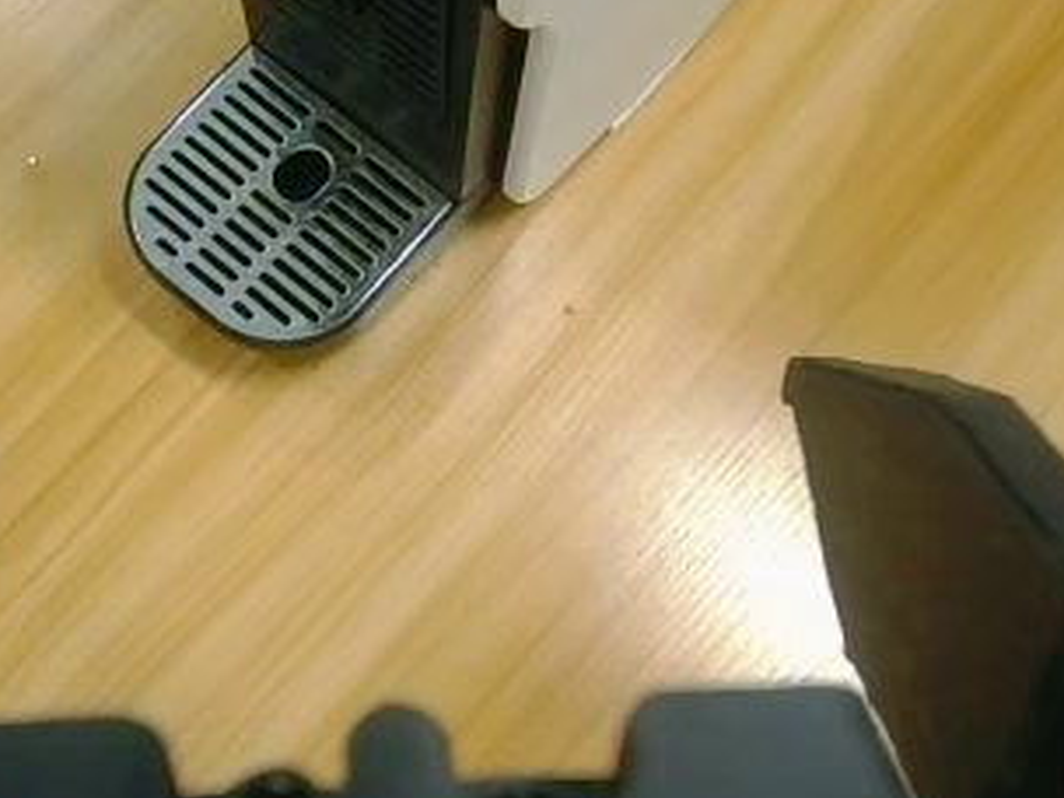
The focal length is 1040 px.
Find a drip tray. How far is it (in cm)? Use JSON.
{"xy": [267, 204], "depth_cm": 31.1}
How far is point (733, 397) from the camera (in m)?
0.32
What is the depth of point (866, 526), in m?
0.10
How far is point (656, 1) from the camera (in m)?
0.28
